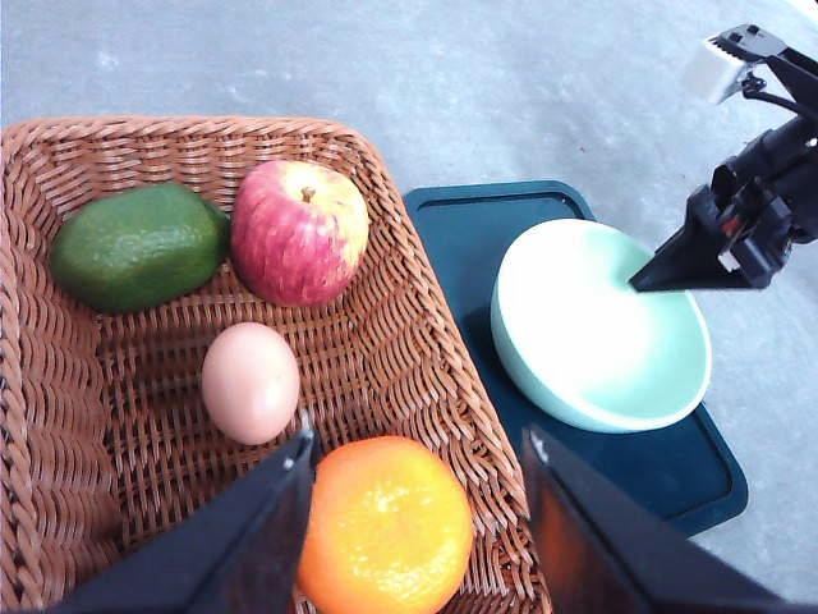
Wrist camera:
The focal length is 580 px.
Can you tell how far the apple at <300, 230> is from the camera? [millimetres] Estimated at 279 mm.
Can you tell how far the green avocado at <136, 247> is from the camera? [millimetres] Estimated at 266 mm.
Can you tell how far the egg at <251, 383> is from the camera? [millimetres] Estimated at 262 mm.
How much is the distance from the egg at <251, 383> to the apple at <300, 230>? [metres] I get 0.075 m.
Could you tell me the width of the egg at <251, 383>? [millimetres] Something like 43 mm.
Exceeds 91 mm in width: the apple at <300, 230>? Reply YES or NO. NO.
